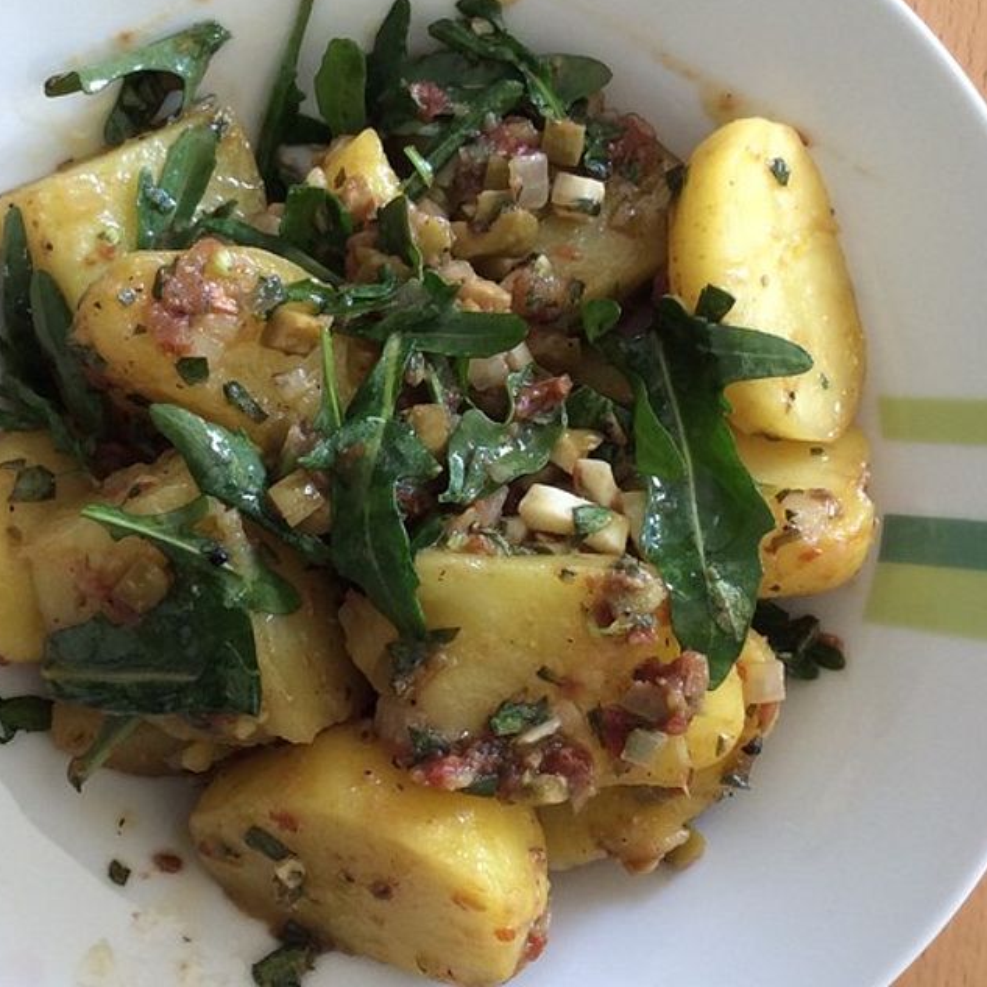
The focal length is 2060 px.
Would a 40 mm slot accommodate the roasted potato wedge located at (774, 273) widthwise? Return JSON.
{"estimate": true}
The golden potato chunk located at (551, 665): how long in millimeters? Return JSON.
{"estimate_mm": 64}
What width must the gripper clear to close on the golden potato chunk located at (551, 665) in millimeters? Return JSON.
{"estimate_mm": 39}
